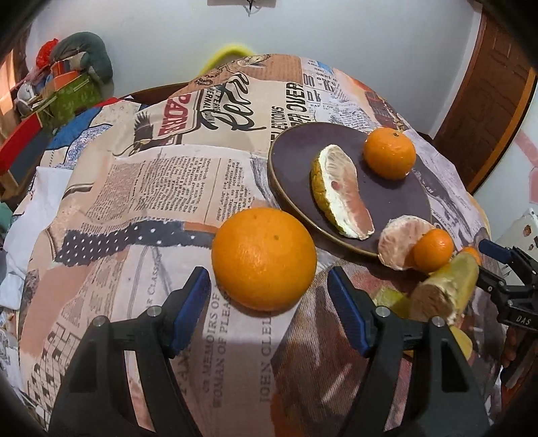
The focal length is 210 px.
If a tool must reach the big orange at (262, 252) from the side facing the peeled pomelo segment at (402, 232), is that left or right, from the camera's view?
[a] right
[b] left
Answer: [a] right
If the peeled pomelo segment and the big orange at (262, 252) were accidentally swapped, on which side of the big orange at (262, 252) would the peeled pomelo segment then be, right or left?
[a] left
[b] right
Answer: [a] left
